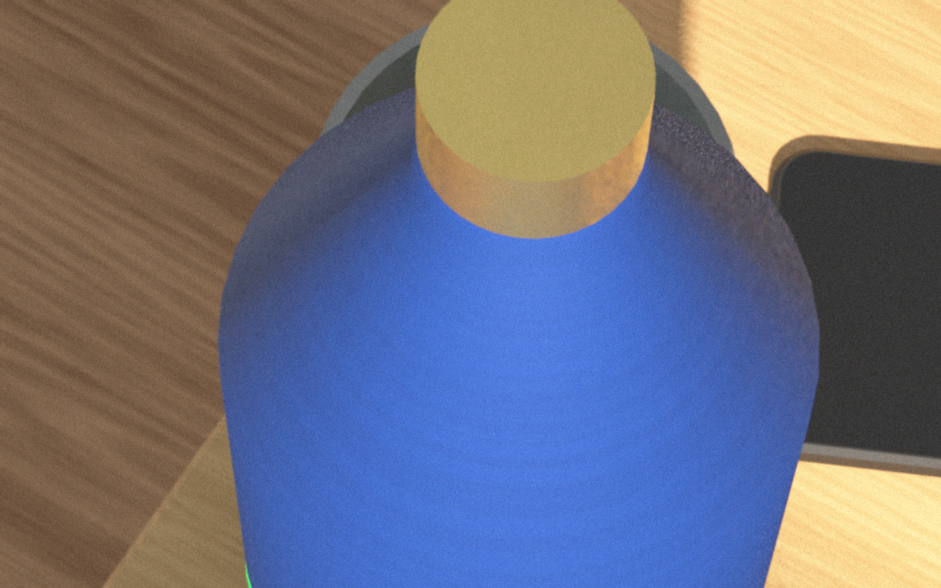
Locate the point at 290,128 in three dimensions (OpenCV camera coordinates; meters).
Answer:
(-0.080, -0.074, 1.487)

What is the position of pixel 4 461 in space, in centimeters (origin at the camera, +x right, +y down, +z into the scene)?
(-19.9, 7.2, 141.7)

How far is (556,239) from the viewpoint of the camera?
42.4 centimetres

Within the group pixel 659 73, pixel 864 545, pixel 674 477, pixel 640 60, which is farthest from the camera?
pixel 864 545

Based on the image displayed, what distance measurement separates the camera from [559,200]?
41.4cm

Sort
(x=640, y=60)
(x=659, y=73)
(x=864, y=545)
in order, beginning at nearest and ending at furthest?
(x=640, y=60), (x=659, y=73), (x=864, y=545)

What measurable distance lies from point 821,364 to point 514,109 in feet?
1.07

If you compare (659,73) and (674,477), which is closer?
(674,477)

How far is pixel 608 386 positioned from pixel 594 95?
4.9cm

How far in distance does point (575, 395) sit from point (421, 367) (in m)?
0.02

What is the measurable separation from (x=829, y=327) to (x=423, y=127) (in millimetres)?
330

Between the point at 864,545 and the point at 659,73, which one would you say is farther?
the point at 864,545

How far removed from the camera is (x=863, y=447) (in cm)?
72.2

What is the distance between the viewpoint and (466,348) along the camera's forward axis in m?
0.44

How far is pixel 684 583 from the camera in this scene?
473 mm

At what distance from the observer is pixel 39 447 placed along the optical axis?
1.42 metres

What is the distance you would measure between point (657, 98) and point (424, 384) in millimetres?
216

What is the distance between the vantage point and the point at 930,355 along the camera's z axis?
2.400 ft

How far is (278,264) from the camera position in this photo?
471 mm

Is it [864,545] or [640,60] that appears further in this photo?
[864,545]

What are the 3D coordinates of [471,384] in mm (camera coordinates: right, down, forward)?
(0, 12, 443)

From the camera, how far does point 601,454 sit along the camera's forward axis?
1.481 feet

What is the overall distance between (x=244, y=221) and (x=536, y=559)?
1.01 metres
